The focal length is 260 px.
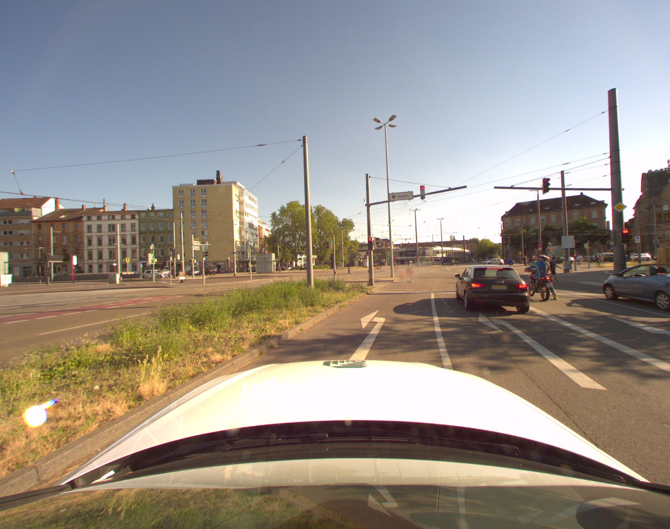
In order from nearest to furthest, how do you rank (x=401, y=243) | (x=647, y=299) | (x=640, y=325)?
(x=640, y=325) < (x=647, y=299) < (x=401, y=243)

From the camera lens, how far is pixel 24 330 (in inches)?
291

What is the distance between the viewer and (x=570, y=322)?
6336 millimetres

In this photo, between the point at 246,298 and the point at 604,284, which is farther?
the point at 604,284

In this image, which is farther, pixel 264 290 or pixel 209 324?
pixel 264 290

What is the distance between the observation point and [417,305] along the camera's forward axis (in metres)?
9.16

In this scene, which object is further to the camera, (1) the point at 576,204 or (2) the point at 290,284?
(1) the point at 576,204

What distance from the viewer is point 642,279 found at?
856 cm

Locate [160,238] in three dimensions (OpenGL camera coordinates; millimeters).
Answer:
(-48379, 7124, -74573)

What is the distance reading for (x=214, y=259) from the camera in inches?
2685

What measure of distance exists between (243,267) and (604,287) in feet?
246

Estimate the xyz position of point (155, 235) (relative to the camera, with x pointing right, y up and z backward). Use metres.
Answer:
(-46.08, 7.43, -69.08)

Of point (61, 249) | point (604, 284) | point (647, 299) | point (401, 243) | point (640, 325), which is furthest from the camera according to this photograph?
point (61, 249)

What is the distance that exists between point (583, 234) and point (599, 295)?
271ft

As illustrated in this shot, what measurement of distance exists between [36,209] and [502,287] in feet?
347

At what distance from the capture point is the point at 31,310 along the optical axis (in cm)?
1146

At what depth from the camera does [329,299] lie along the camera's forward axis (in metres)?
9.53

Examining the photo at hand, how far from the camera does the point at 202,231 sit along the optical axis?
6864cm

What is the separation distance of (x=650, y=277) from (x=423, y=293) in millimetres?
7356

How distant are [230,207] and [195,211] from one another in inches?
350

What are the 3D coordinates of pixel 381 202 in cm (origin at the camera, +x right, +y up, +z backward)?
(301, 396, -1712)

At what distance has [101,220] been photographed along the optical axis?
69.5 m

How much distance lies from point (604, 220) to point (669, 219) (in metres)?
73.0
